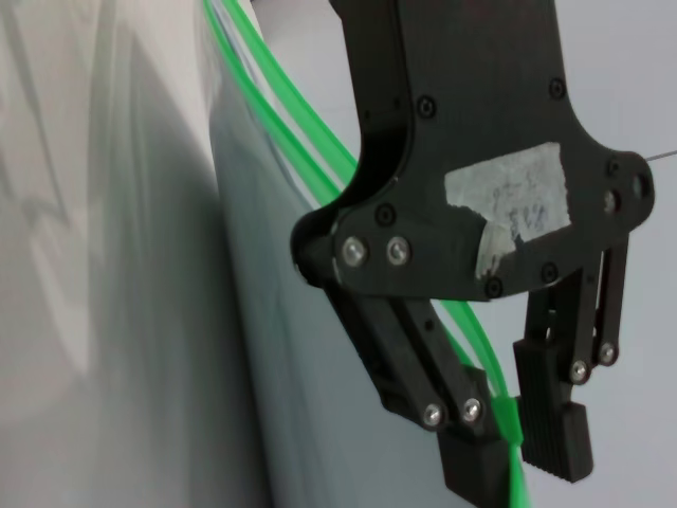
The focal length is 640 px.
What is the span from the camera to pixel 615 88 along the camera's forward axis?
1.656ft

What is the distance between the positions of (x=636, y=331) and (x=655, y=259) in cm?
5.5

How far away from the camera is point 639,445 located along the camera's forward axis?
41.2cm

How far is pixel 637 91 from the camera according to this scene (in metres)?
0.500

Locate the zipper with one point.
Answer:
(302, 111)

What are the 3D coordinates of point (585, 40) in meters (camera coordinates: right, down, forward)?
(0.194, -0.174, 0.523)

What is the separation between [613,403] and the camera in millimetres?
424

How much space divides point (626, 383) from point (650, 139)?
18.7 centimetres

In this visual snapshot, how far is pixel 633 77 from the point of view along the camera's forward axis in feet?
1.654

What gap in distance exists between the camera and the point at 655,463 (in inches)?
16.00

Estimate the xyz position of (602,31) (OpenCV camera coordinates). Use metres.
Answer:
(0.207, -0.181, 0.523)

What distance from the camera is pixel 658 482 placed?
1.318 feet

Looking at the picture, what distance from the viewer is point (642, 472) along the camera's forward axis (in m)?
0.406
